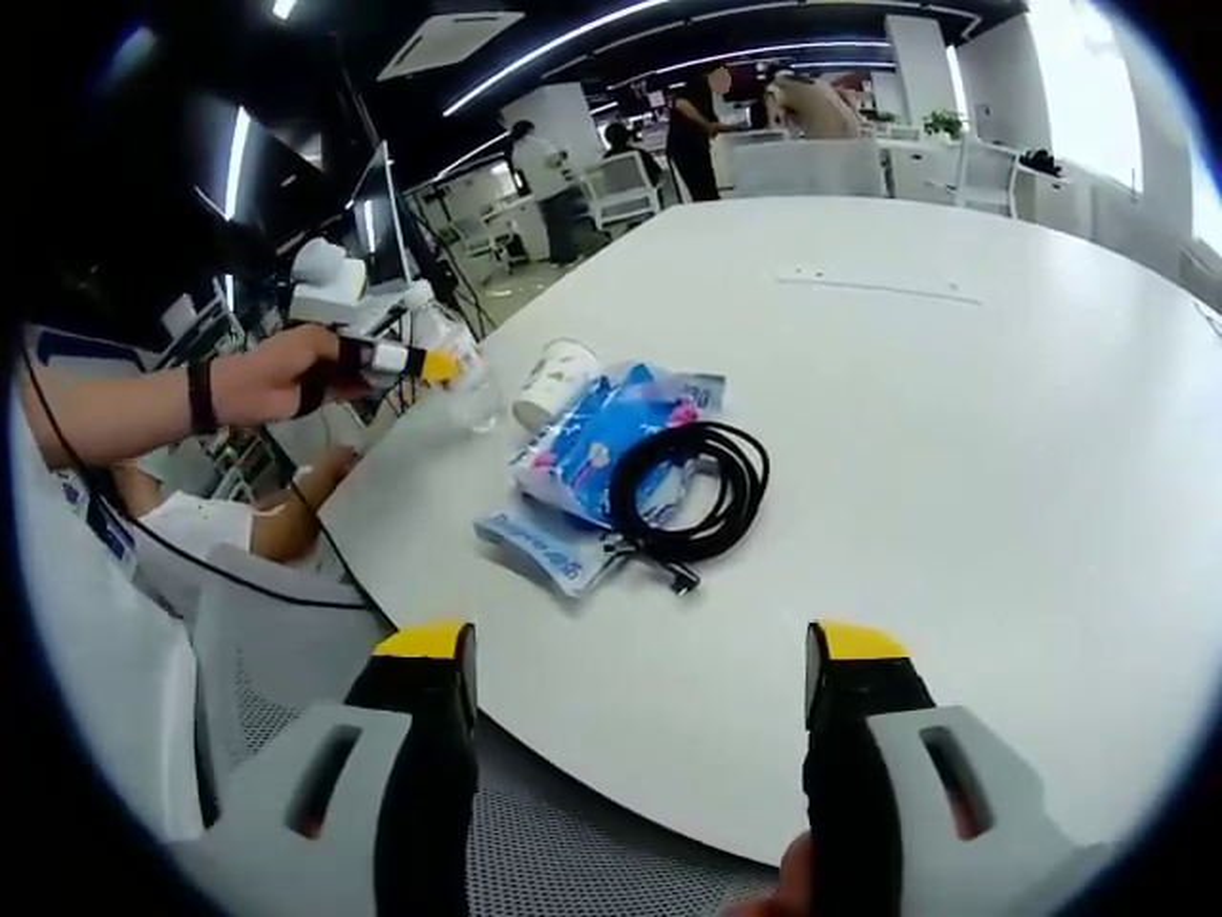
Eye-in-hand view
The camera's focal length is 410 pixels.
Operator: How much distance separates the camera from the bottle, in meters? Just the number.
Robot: 0.390
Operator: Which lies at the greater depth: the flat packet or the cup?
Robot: cup
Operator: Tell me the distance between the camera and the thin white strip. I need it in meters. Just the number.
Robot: 0.415
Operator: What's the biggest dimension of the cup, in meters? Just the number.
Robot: 0.094
